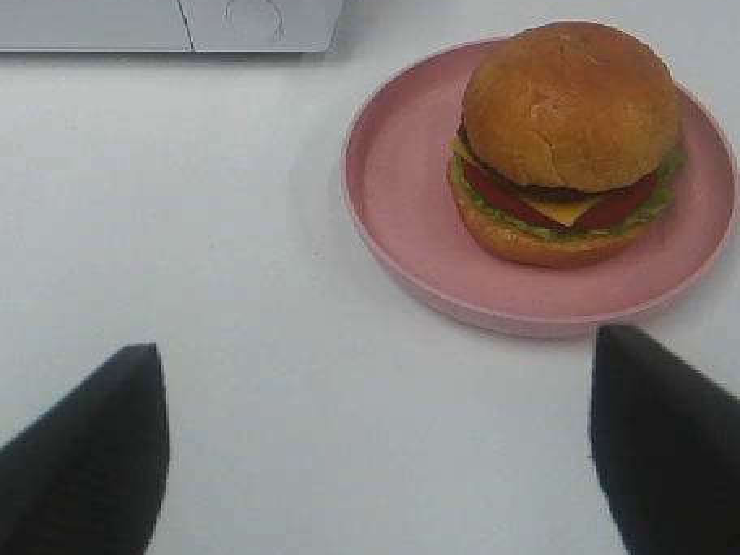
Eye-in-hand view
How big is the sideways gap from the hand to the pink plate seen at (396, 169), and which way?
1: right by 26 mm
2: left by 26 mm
1
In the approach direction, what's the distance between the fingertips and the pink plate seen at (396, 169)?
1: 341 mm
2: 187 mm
1
